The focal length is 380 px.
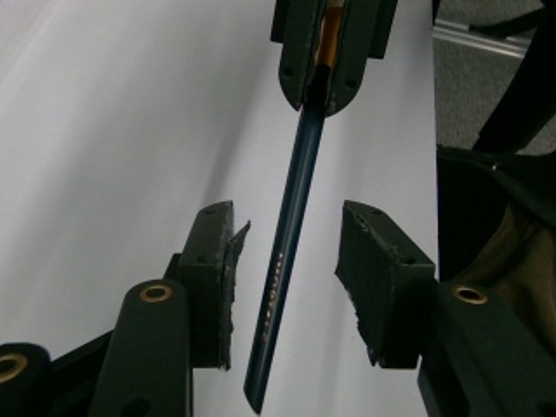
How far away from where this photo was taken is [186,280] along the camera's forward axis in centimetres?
7.4

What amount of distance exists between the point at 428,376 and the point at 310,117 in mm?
81

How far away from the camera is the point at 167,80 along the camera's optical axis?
238 mm

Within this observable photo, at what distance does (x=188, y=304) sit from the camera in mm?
67

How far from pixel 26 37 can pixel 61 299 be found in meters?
0.18

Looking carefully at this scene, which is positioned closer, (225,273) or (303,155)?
(225,273)

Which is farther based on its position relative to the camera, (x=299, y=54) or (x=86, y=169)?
(x=86, y=169)

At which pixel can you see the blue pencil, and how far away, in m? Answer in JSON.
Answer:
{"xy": [287, 252], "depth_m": 0.116}

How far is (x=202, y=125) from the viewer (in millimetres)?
228

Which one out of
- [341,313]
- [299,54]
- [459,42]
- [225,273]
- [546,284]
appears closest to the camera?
[225,273]

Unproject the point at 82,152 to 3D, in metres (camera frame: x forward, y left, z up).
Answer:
(0.209, 0.112, 0.032)

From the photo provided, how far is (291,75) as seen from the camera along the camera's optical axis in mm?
118

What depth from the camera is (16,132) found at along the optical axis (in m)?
0.21

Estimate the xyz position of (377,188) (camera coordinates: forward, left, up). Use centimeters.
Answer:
(22.8, -5.9, 1.2)

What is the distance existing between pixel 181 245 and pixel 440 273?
24.8 cm

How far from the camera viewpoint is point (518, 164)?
1.333 feet

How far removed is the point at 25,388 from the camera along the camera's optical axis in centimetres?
4.8
